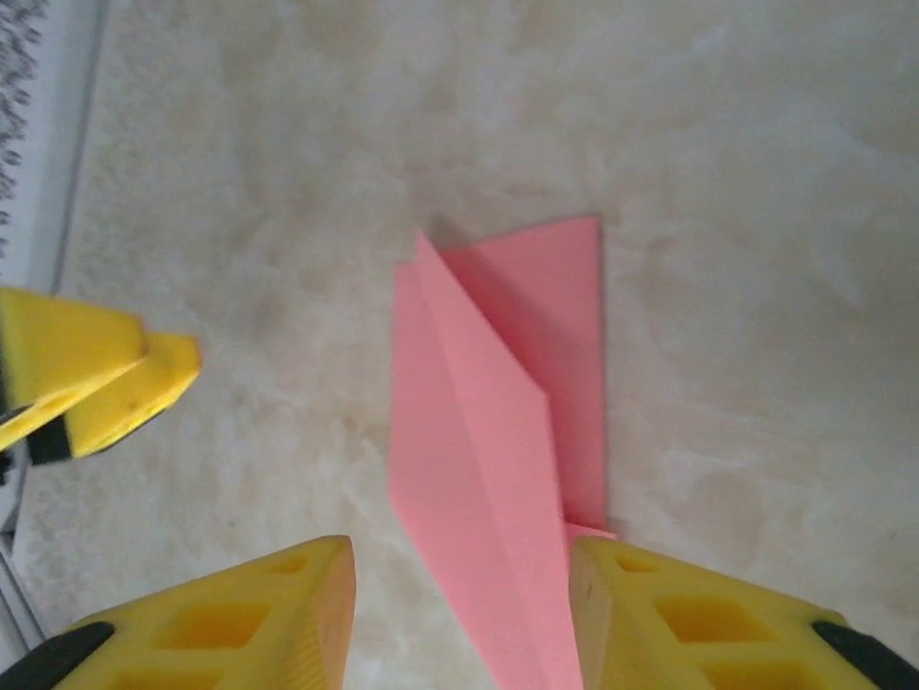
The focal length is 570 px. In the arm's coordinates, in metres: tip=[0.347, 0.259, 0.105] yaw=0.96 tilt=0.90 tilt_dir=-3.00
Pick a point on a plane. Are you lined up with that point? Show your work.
Plane: pixel (496, 419)
Going straight down, the gripper lands at: (669, 511)
Offset right in the picture: about -0.061 m
Offset up in the picture: about 0.028 m
Picture right, in the arm's axes = (cos(yaw), sin(yaw)) = (cos(0.96), sin(0.96)) = (0.574, 0.819)
Picture up, in the arm's axes = (-sin(yaw), cos(yaw)) = (-0.819, 0.574)
Move = offset right * picture right + offset up * picture up = -0.061 * (0.574, 0.819) + 0.028 * (-0.819, 0.574) = (-0.058, -0.034) m
Goal = tip + move = (0.347, 0.259) + (-0.058, -0.034) = (0.289, 0.225) m
Distance to move = sqrt((-0.058)^2 + (-0.034)^2) = 0.067 m
Lined up (within 0.02 m)? 0.067 >= 0.02, so no
